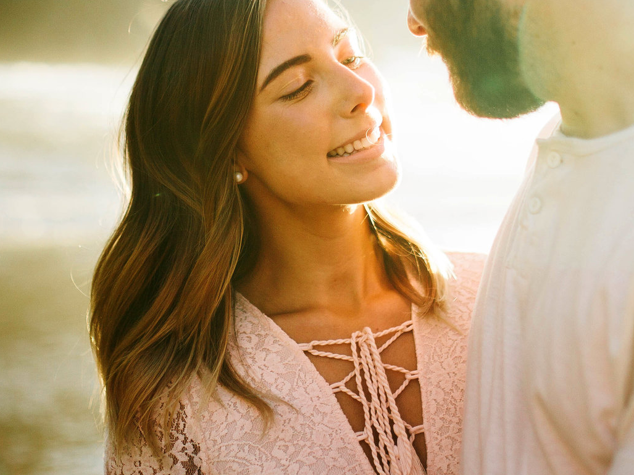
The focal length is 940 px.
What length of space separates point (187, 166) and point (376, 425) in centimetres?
94

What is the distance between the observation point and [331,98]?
2.71 m

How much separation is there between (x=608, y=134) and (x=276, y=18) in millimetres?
1321

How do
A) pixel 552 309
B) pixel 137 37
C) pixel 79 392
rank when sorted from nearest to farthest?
pixel 552 309 < pixel 79 392 < pixel 137 37

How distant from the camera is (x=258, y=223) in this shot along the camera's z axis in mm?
3033

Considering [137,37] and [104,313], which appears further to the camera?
[137,37]

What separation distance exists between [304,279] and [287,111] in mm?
540

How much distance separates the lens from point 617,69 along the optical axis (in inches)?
65.5

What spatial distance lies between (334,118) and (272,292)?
1.93ft

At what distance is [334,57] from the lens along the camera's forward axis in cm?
276

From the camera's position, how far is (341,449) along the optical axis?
2515mm

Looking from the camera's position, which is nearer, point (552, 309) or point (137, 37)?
point (552, 309)

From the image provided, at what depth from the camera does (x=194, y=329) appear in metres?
2.68

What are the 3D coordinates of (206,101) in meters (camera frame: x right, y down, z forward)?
(-0.33, -0.40, 2.75)

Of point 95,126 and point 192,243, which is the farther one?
point 95,126

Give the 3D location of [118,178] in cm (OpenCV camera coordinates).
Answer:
(-69, -21, 326)

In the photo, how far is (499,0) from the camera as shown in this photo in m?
1.80

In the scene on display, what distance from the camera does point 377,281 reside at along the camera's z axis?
3.01m

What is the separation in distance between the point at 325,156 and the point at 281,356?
573 mm

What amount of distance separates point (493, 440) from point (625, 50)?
2.57 ft

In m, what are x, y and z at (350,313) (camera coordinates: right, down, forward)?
(0.10, 0.22, 2.89)

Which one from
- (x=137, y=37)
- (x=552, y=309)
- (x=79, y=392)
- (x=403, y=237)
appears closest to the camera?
(x=552, y=309)

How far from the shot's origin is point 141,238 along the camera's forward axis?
2879 millimetres
